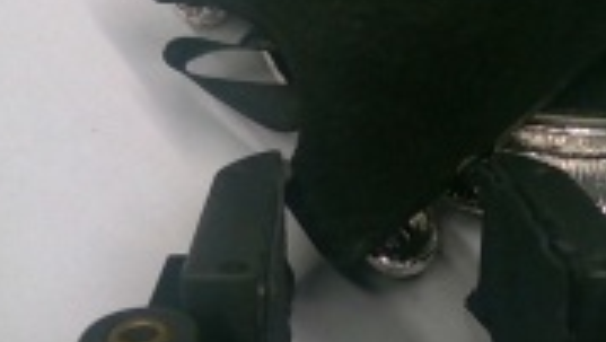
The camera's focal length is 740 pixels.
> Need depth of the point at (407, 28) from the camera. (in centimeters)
10.1 centimetres from the camera.
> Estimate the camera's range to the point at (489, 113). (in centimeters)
9.7 centimetres or so.
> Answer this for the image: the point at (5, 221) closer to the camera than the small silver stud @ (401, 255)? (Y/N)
N
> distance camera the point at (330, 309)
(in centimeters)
Around 11.2 centimetres.
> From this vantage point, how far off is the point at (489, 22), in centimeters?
Roughly 10.2 centimetres.
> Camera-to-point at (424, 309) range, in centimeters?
The depth is 11.1 centimetres.
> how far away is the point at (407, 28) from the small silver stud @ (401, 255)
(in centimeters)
Around 3.1 centimetres.
